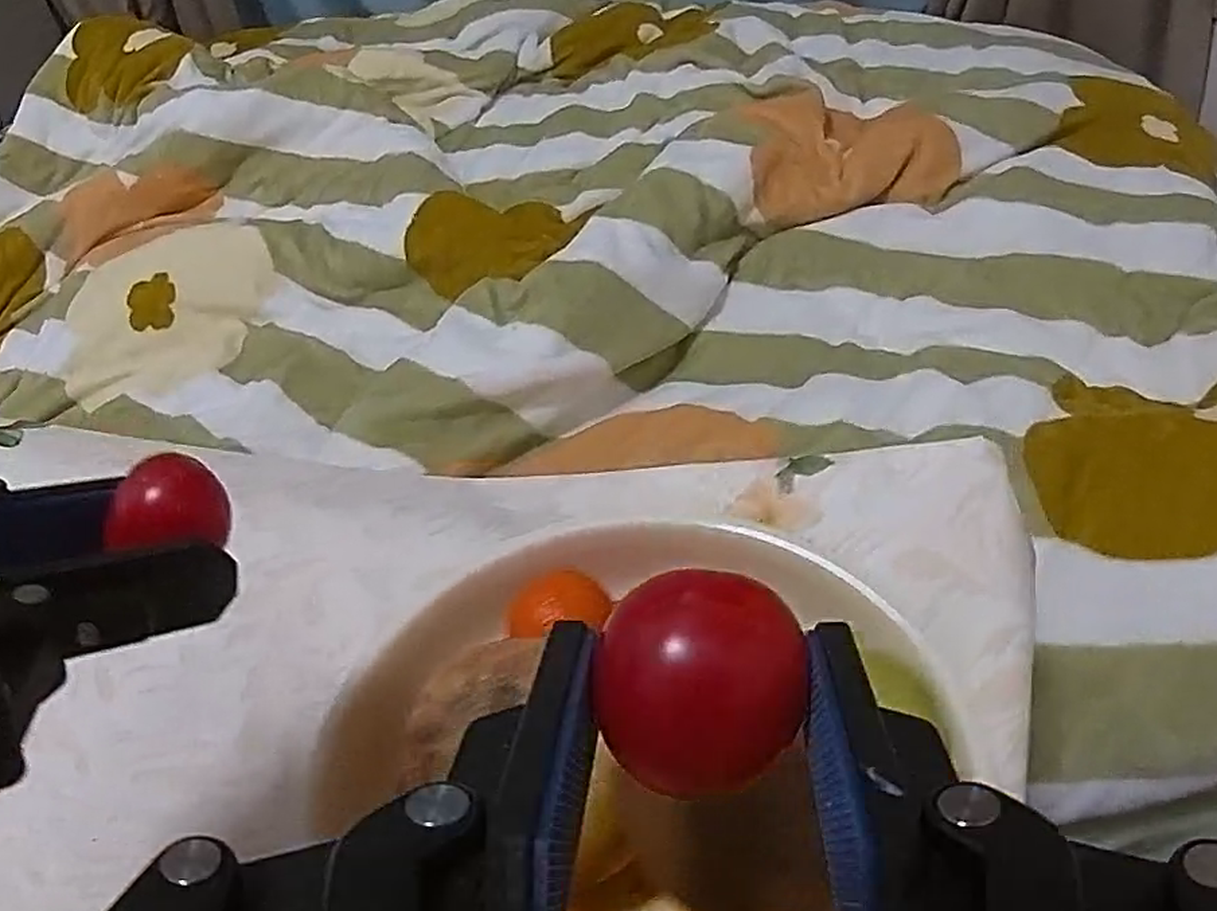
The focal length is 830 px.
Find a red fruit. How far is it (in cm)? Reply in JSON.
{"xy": [703, 685], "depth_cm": 10.4}
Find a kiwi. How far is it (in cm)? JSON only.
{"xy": [741, 861], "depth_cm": 15.6}
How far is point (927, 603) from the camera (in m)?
0.272
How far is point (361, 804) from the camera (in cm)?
22.3
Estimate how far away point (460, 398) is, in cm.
54.6
